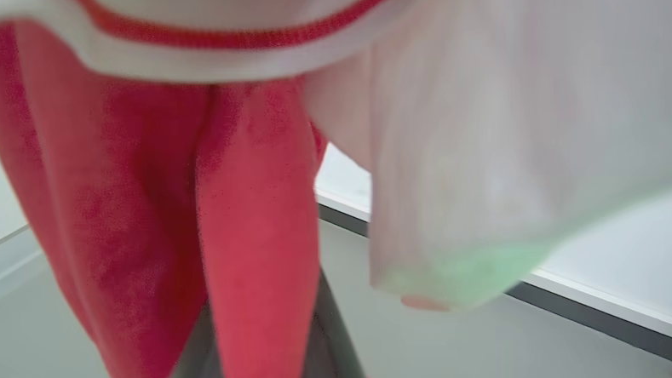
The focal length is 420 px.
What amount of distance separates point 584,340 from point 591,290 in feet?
0.25

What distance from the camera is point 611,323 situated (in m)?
0.67

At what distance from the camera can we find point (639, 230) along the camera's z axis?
1.987 feet

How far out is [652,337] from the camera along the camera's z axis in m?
0.65

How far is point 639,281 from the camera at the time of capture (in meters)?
0.64

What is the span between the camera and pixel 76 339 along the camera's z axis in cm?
64.2

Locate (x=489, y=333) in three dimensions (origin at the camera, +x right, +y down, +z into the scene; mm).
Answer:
(227, 217, 664)

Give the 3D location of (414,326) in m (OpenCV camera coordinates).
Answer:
(0.119, 0.215, 0.675)

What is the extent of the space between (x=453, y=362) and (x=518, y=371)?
8.5cm

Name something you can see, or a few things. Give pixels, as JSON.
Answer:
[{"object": "clothing", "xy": [175, 190]}]

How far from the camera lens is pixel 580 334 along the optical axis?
66.4 centimetres

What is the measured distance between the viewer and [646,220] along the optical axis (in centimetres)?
59.4

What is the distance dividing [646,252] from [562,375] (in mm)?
201

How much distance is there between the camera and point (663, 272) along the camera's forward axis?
0.61 meters
